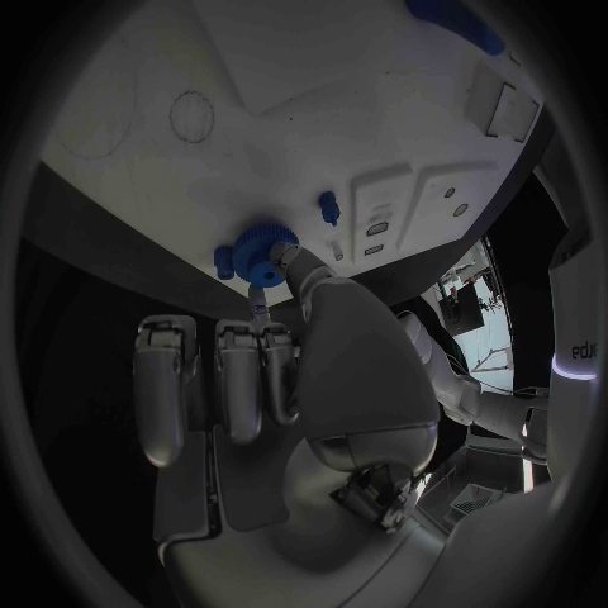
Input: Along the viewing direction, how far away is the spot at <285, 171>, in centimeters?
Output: Approximately 10 cm.
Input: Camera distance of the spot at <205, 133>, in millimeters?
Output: The spot at <205, 133> sits about 64 mm away.
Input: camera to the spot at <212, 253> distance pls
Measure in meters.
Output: I'd say 0.15 m.
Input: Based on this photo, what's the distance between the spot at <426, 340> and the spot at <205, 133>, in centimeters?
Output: My estimate is 40 cm.
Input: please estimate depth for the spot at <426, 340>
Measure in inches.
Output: The depth is 11 in.
